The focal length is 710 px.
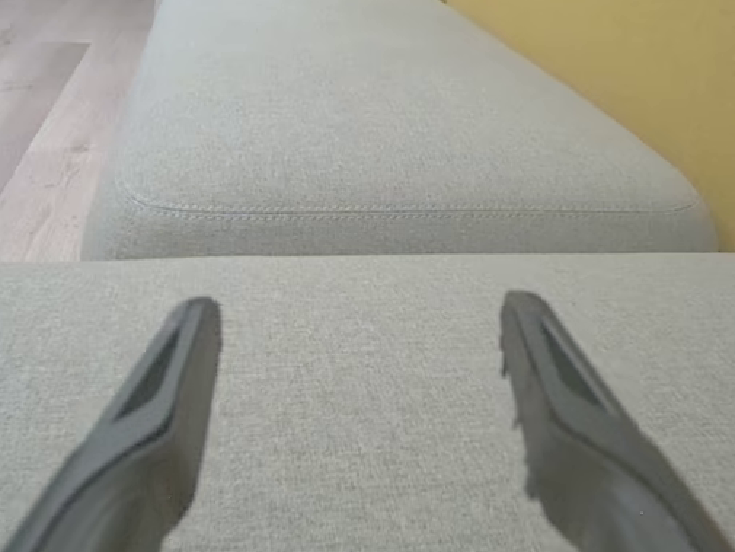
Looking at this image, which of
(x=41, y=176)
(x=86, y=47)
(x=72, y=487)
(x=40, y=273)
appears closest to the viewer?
(x=72, y=487)

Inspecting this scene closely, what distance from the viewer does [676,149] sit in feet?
2.56

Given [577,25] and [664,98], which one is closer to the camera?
[664,98]

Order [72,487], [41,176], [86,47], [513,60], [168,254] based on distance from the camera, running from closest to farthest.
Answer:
[72,487] < [168,254] < [513,60] < [41,176] < [86,47]

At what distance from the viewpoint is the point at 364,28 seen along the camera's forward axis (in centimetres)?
99.0

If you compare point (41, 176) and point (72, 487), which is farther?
point (41, 176)

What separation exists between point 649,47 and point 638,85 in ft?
0.15

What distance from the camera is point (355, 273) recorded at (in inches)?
16.29

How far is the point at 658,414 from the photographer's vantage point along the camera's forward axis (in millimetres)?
304

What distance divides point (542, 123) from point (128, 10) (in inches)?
94.97

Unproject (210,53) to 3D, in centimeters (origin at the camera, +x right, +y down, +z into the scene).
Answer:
(-19.0, -27.0, 84.8)

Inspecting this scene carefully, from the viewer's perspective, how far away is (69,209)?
4.118 feet

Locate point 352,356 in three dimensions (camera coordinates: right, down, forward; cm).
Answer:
(-0.7, 3.7, 32.7)

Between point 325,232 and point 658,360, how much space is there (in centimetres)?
29.5

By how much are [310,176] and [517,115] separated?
10.09 inches

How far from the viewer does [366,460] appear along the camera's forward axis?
10.62 inches

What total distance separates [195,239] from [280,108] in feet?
0.61

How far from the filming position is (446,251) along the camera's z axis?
1.941ft

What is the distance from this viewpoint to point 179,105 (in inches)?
27.37

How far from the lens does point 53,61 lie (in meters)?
2.02

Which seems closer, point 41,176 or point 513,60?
point 513,60

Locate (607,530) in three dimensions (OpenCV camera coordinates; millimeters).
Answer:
(25, 27, 76)

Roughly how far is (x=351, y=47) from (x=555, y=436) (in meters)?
0.86
